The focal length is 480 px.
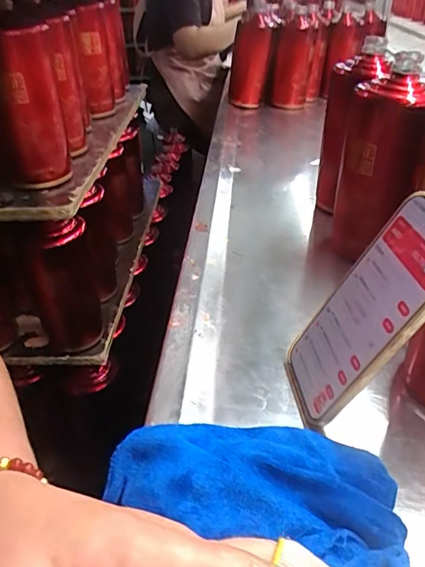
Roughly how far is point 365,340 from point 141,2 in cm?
141.5

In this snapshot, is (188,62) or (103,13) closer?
(103,13)

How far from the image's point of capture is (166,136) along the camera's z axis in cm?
145.9

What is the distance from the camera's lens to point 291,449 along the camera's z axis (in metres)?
0.288

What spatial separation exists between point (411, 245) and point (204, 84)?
4.177ft

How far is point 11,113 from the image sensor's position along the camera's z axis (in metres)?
0.485

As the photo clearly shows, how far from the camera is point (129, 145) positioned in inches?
31.08

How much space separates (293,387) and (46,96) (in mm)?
376

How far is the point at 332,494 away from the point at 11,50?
1.503 ft

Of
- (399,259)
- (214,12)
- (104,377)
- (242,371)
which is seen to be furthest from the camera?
(214,12)

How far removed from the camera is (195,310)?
17.13 inches

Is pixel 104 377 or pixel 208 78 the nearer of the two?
pixel 104 377

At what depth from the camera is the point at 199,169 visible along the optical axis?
1570 millimetres

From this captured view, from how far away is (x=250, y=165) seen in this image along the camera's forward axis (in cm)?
80.2

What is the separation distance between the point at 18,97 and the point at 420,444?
1.514 ft

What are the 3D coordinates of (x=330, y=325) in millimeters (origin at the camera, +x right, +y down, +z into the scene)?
(86, 30, 353)

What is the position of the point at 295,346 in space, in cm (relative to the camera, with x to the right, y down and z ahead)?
(6.5, 4.9, 38.1)

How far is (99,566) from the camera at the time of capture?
0.158 meters

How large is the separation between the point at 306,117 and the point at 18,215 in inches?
25.45

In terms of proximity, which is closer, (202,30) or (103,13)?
(103,13)

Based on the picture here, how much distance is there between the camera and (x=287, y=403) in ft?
1.171

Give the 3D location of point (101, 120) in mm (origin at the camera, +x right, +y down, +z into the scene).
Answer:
(-169, -249, 733)

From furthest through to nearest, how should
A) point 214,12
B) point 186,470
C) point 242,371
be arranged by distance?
point 214,12, point 242,371, point 186,470
